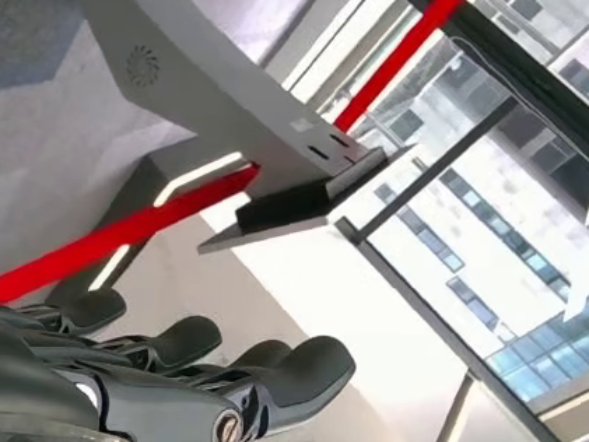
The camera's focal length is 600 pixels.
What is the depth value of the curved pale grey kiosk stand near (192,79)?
Around 134.6cm.
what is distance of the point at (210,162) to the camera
Estimated at 400.7cm.
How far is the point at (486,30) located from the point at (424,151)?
About 100.6cm.
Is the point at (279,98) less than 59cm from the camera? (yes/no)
no
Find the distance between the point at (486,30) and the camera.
The camera is 389.8cm from the point at (486,30).
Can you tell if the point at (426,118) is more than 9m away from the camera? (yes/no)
no
